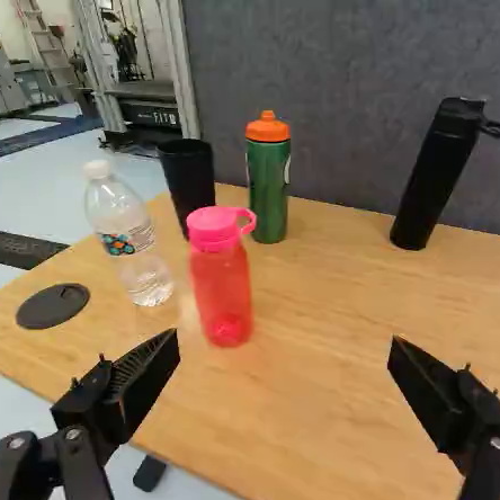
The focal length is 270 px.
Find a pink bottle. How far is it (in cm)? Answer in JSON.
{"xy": [220, 280], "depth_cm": 28.5}
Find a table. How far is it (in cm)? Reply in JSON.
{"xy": [329, 449], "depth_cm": 27.1}
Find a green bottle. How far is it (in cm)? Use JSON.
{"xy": [268, 196], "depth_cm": 47.1}
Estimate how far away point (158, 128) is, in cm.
271.0
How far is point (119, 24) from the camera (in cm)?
476.9
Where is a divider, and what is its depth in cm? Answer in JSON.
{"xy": [341, 103], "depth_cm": 56.9}
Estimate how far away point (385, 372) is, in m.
0.335
